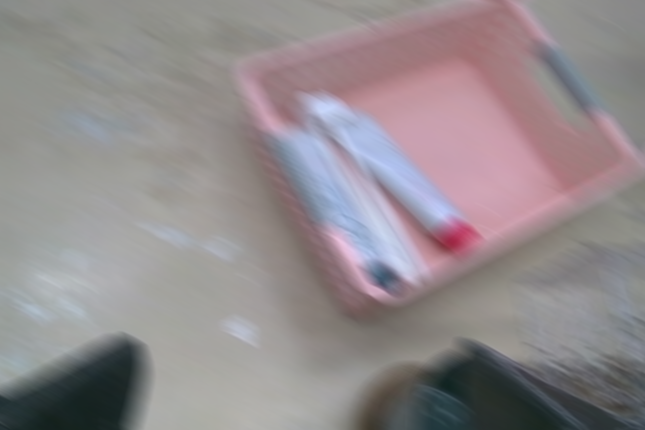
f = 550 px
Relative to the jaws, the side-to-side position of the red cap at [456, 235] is 117 millimeters to the right.
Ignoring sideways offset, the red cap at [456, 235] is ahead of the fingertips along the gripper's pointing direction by 249 millimeters.
